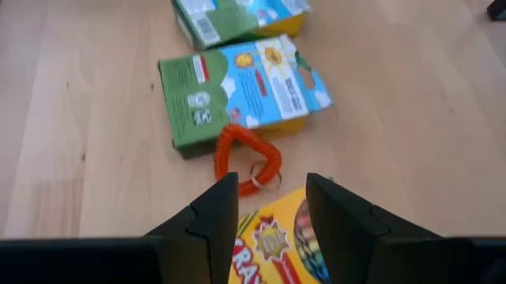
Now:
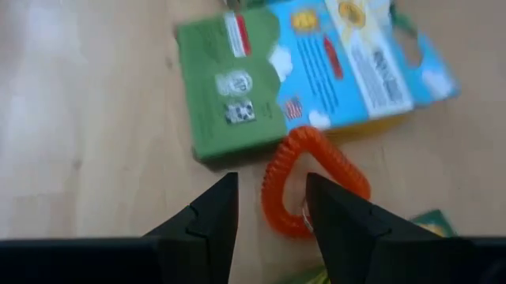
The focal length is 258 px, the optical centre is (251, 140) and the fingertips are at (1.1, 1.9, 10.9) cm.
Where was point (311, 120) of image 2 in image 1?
[246, 121]
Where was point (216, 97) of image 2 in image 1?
[186, 108]
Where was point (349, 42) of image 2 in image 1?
[271, 73]
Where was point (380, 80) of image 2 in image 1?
[289, 96]
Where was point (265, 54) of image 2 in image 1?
[218, 81]
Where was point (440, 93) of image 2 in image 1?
[325, 104]
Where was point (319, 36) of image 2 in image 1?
[252, 70]
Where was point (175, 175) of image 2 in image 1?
[157, 162]
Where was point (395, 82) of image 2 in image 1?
[298, 98]
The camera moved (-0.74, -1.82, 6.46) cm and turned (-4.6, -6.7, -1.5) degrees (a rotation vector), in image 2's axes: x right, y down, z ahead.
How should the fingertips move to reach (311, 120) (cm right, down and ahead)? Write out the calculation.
Match in image 1: (246, 121)
Lens distortion: small
Without the rotation = (246, 121) rotated by (4.6, 6.7, 1.5) degrees = (277, 100)
Parallax in x = 277 - 311 = -34 px
Pixels from centre = 277 - 251 = 26 px
Depth = (focal length * move right - pixels from centre * move ahead) / parallax = (258 * (-0.74) - 26 * 6.46) / (-34) = (-190.92 - 167.96) / (-34) = -358.88 / (-34) = 10.6 cm
Right of the camera = (x - centre x) * depth / focal length = (311 - 251) * 10.6 / 258 = 2.5 cm
Down from the camera = (y - centre y) * depth / focal length = (120 - 140) * 10.6 / 258 = -0.8 cm
From the fingertips = (right, down, depth) - fingertips = (2.5, -0.8, 10.6) - (1.1, 1.9, 10.9) = (1.4, -2.7, -0.3) cm
Between the fingers? no
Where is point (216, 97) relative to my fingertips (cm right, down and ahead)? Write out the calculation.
Match in image 1: (186, 108)
Lens distortion: small
Without the rotation = (186, 108) rotated by (4.6, 6.7, 1.5) degrees = (218, 86)
Parallax in y = 86 - 97 = -11 px
Pixels from centre = 86 - 140 = -54 px
Depth = (focal length * move down - pixels from centre * move ahead) / parallax = (258 * (-1.82) - (-54) * 6.46) / (-11) = (-469.56 - (-348.84)) / (-11) = -120.72 / (-11) = 11.0 cm
Right of the camera = (x - centre x) * depth / focal length = (216 - 251) * 11.0 / 258 = -1.5 cm
Down from the camera = (y - centre y) * depth / focal length = (97 - 140) * 11.0 / 258 = -1.8 cm
From the fingertips = (right, down, depth) - fingertips = (-1.5, -1.8, 11.0) - (1.1, 1.9, 10.9) = (-2.6, -3.7, 0.1) cm
Between the fingers? no
